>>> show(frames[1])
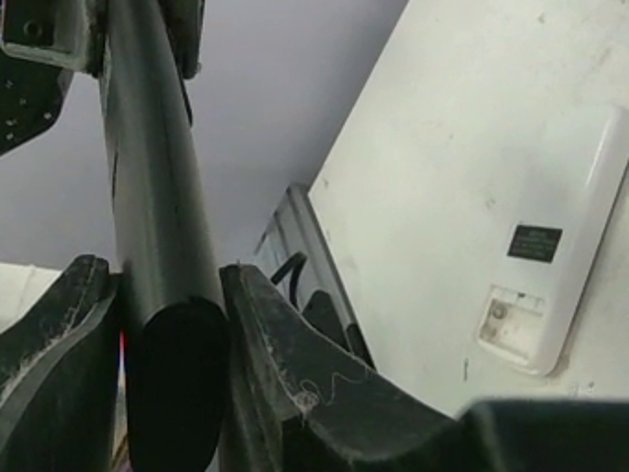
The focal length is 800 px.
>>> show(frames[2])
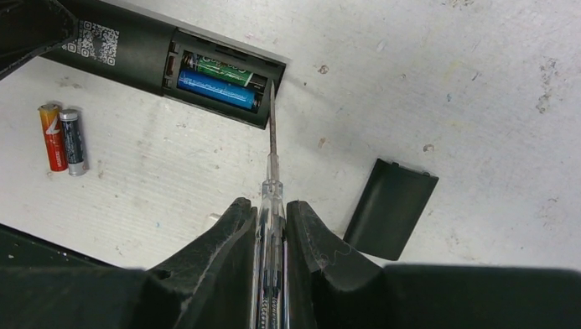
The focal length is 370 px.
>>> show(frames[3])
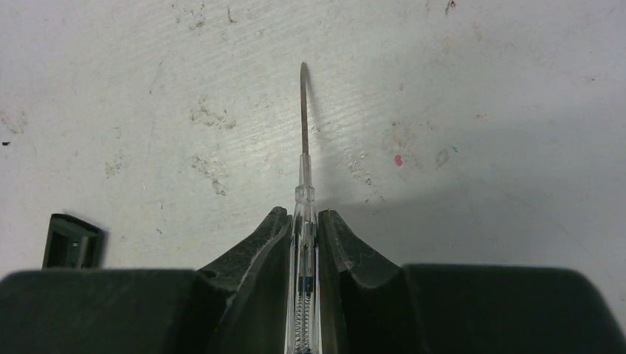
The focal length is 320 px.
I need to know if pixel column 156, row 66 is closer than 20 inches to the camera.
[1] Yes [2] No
[1] Yes

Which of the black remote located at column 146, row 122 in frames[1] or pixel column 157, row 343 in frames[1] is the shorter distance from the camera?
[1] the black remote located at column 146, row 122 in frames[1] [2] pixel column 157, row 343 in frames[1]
[2] pixel column 157, row 343 in frames[1]

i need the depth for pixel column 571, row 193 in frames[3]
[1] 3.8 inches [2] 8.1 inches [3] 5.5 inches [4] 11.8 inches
[3] 5.5 inches

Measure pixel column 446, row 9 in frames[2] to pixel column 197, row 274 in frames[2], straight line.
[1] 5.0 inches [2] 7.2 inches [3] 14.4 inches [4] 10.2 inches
[2] 7.2 inches

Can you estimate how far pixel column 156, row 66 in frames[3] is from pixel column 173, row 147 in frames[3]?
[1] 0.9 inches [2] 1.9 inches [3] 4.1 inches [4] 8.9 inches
[2] 1.9 inches

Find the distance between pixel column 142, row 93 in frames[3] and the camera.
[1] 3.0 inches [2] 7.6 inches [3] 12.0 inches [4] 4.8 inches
[2] 7.6 inches

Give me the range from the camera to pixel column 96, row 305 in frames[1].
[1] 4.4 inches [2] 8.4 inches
[1] 4.4 inches

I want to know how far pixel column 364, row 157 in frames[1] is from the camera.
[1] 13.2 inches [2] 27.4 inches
[2] 27.4 inches

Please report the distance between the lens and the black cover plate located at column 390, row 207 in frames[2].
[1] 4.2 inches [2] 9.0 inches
[2] 9.0 inches

